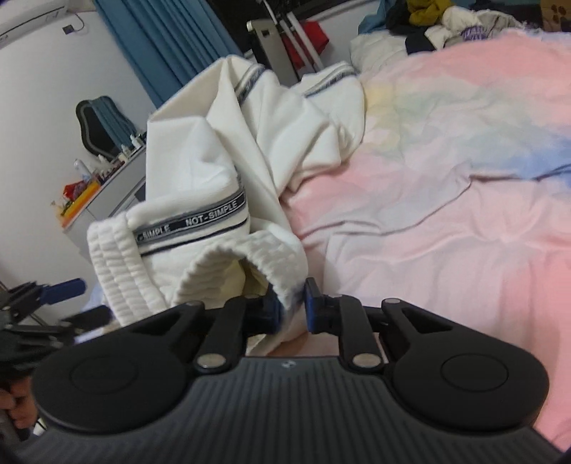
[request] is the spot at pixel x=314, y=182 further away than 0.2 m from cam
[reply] yep
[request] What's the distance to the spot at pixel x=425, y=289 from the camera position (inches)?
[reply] 6 in
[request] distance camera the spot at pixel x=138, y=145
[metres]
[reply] 1.64 m
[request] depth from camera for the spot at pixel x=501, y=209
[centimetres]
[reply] 17 cm
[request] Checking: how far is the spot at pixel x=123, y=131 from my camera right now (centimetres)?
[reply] 167 cm
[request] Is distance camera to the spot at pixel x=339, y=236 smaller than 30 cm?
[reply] yep
